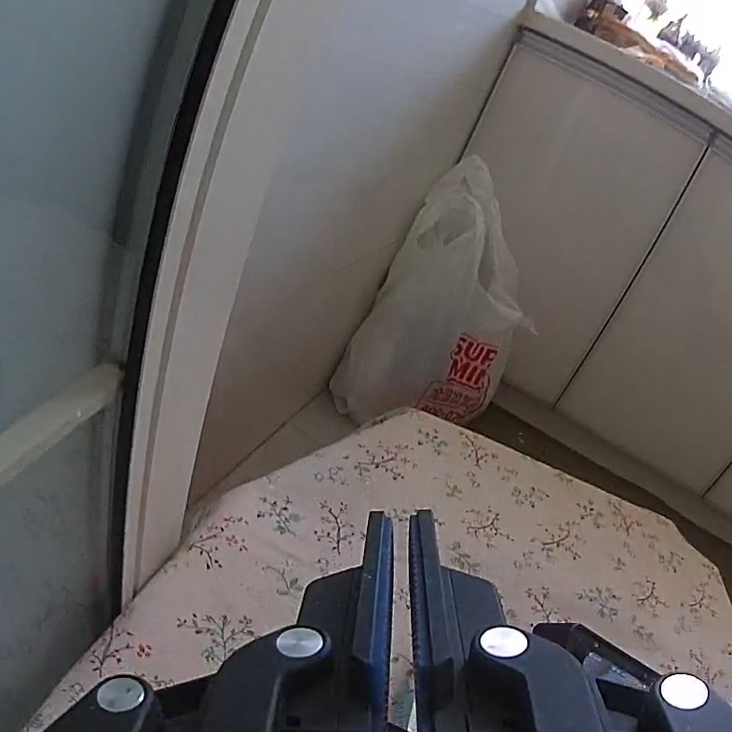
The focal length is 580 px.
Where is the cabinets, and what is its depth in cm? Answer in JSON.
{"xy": [691, 296], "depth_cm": 97.8}
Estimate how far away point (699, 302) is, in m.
0.976
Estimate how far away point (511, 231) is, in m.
1.050
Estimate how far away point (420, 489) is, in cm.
55.5
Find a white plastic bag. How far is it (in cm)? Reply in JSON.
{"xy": [449, 315], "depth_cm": 94.0}
